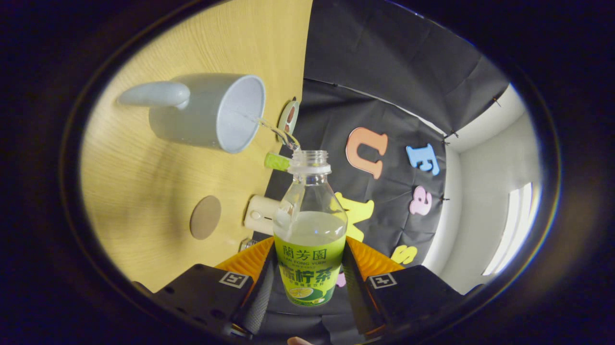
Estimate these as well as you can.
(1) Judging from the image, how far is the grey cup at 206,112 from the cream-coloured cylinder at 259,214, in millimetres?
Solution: Approximately 387 millimetres
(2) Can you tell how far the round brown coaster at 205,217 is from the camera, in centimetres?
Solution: Approximately 23.6 centimetres
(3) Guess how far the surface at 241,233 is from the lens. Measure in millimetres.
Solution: Approximately 478 millimetres
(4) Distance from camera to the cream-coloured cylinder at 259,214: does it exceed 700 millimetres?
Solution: Nope
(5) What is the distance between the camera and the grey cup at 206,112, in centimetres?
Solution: Approximately 8.2 centimetres
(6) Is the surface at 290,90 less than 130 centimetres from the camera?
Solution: Yep
